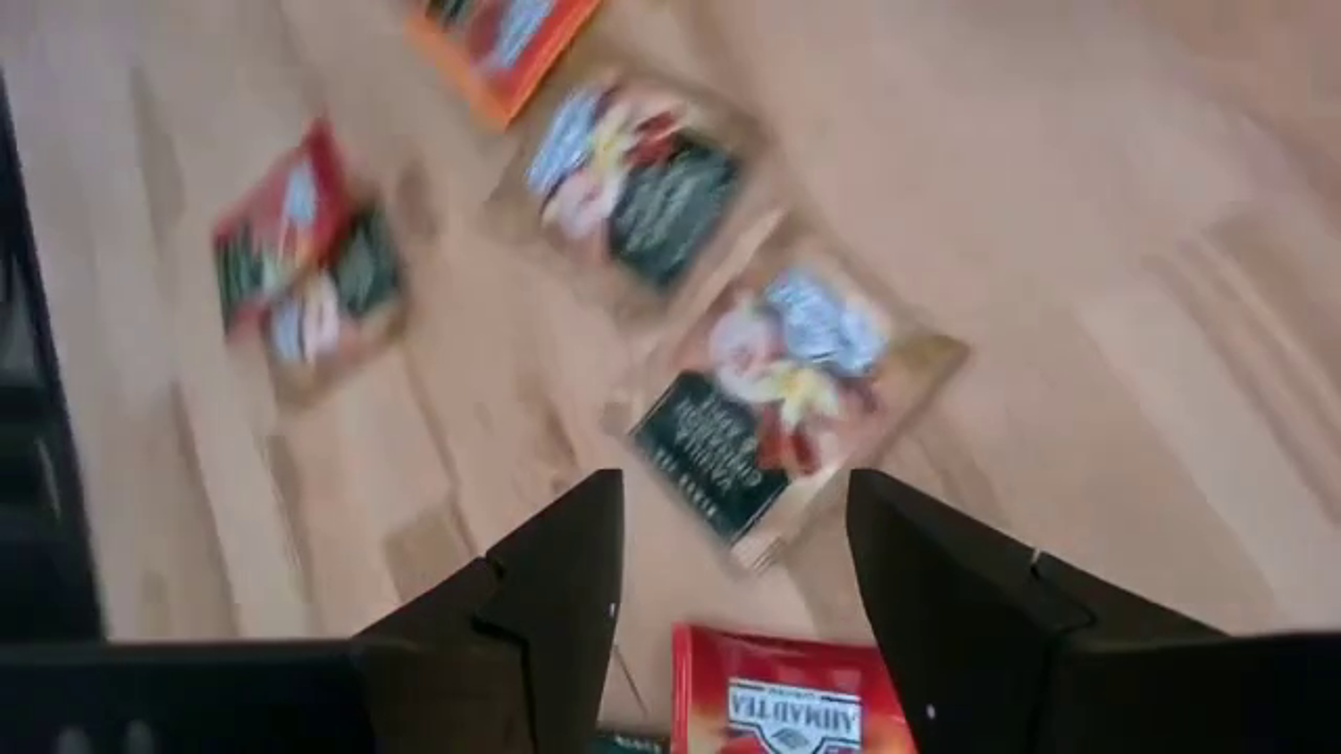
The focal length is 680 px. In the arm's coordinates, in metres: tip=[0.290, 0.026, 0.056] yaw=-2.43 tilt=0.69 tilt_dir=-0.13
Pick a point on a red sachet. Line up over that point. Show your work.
Red sachet: at (780, 708)
Spot straight below the gripper: (856, 487)
Offset right in the picture ≈ -0.019 m
Offset up in the picture ≈ -0.053 m
Picture right, in the arm's axes = (cos(yaw), sin(yaw)) = (cos(-2.43), sin(-2.43)) = (-0.757, -0.653)
Picture up, in the arm's axes = (-sin(yaw), cos(yaw)) = (0.653, -0.757)
Move = offset right × picture right + offset up × picture up = -0.019 × (-0.757, -0.653) + (-0.053) × (0.653, -0.757) = (-0.020, 0.053) m
Target = tip + move = (0.290, 0.026) + (-0.020, 0.053) = (0.270, 0.079) m
Distance to move = √((-0.020)² + 0.053²) = 0.057 m
Lined up before the move (within 0.02 m)? 0.057 ≥ 0.02, so no
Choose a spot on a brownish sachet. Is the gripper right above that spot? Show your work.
Brownish sachet: at (786, 409)
Spot straight below the gripper: (856, 487)
Offset right in the picture ≈ -0.017 m
Offset up in the picture ≈ 0.020 m
Picture right, in the arm's axes = (cos(yaw), sin(yaw)) = (cos(-2.43), sin(-2.43)) = (-0.757, -0.653)
Picture up, in the arm's axes = (-sin(yaw), cos(yaw)) = (0.653, -0.757)
Move = offset right × picture right + offset up × picture up = -0.017 × (-0.757, -0.653) + 0.020 × (0.653, -0.757) = (0.026, -0.004) m
Target = tip + move = (0.290, 0.026) + (0.026, -0.004) = (0.316, 0.022) m
Distance to move = √(0.026² + (-0.004)²) = 0.026 m
Lined up (within 0.02 m)? 0.026 ≥ 0.02, so no
